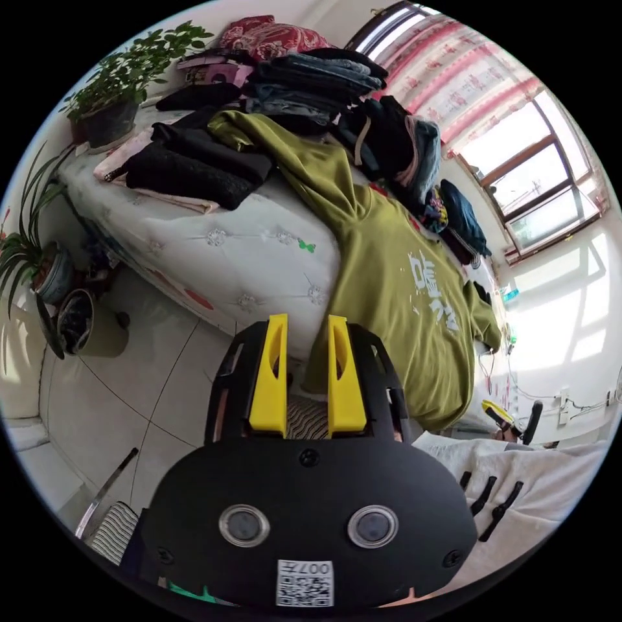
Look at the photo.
Q: How far do you reckon the point at (301, 249) is from the bed @ (245, 253)?
A: 0.102 m
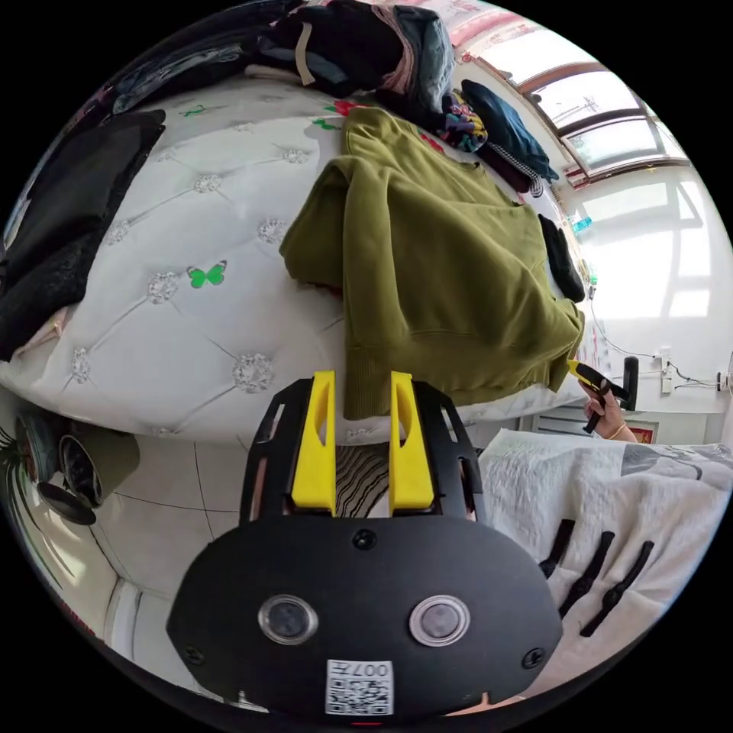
Q: How far do you reckon the point at (301, 250) is from the point at (261, 277)?
A: 0.053 m
